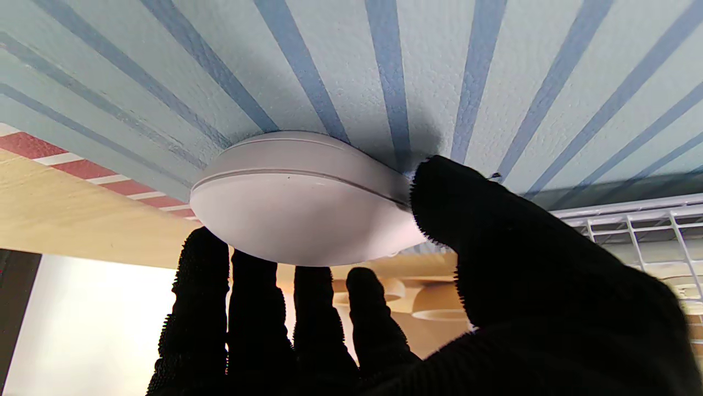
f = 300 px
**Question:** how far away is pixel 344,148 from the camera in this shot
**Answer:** 91 mm

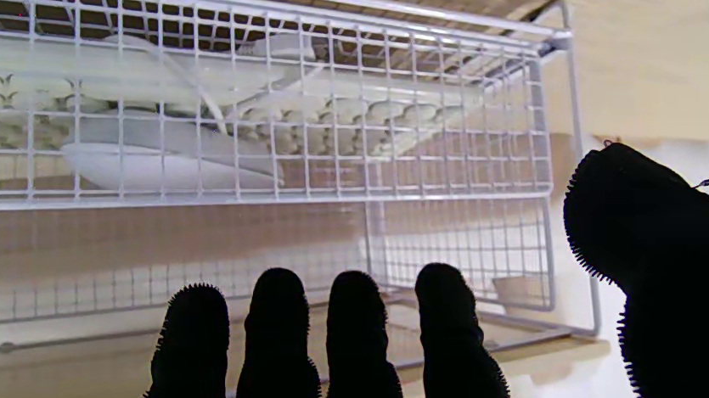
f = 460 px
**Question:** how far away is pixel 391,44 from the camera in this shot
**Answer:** 217 mm

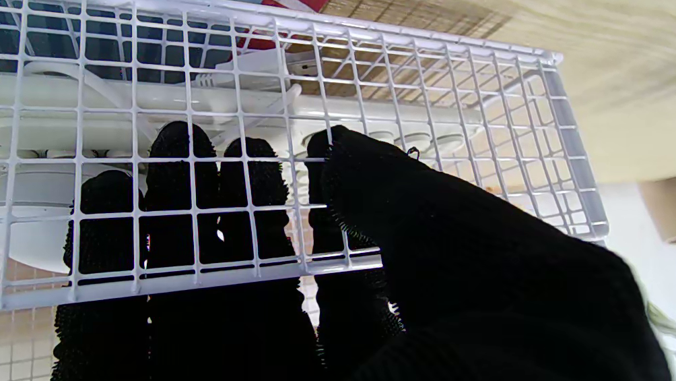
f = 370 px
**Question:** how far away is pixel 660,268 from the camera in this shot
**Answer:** 752 mm

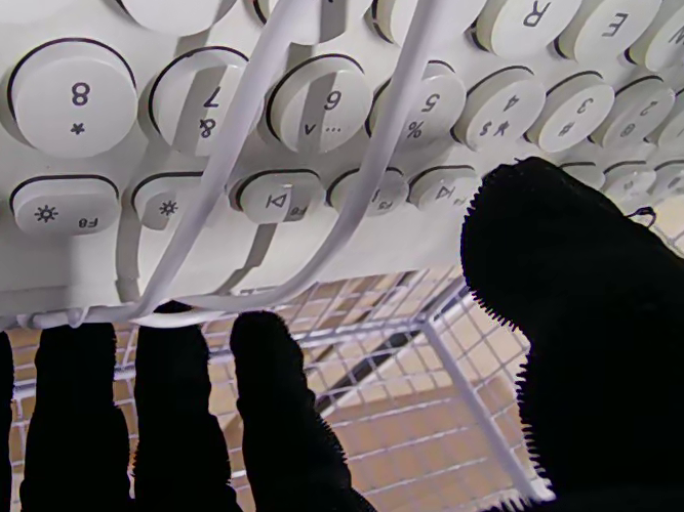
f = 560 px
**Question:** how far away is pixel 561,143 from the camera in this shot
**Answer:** 110 mm

